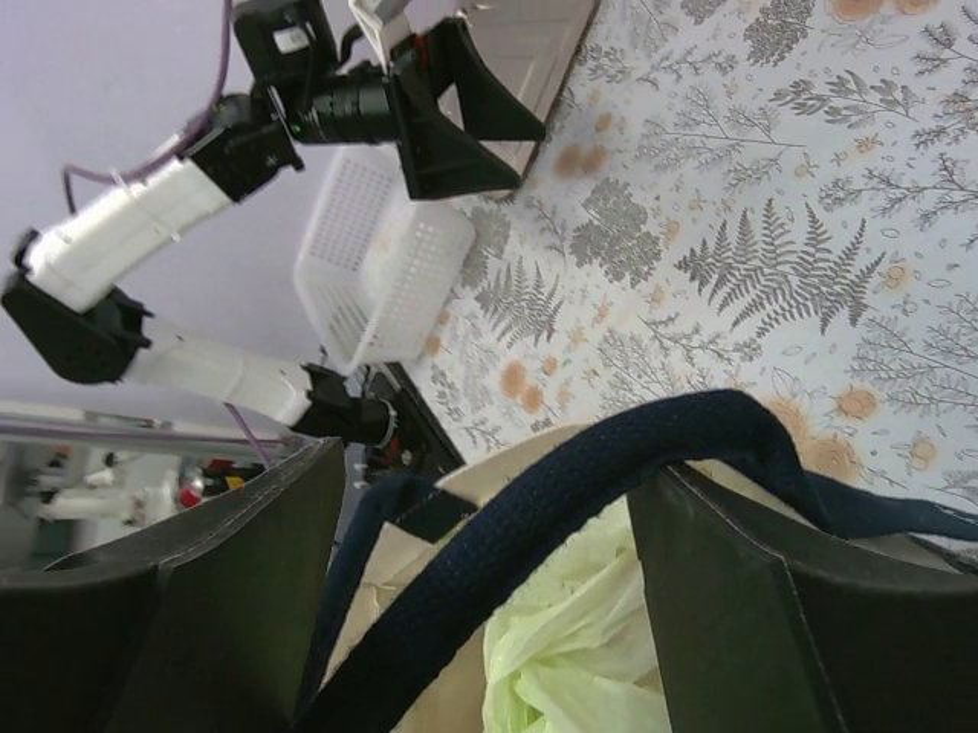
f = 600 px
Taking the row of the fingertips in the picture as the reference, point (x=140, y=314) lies above it.
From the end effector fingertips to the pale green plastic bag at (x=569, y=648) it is 0.13 m.
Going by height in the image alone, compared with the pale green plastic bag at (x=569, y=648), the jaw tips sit higher.
